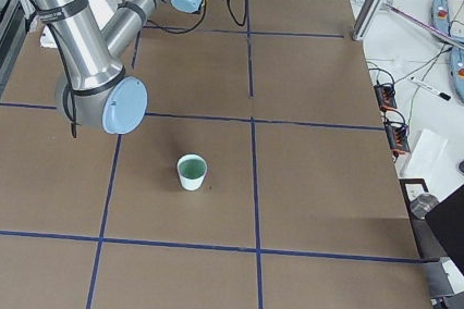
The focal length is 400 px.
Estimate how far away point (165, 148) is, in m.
1.18
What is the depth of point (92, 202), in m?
1.08
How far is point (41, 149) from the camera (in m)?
1.18
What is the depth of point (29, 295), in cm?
94.8
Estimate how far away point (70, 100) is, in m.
0.83
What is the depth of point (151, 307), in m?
0.93
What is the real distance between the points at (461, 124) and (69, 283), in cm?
133.5
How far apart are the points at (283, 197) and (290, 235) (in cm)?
10.7
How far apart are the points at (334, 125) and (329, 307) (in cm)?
53.4
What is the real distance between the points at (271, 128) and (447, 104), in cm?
68.5
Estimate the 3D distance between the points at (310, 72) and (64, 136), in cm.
83.0
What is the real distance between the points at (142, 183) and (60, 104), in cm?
36.1
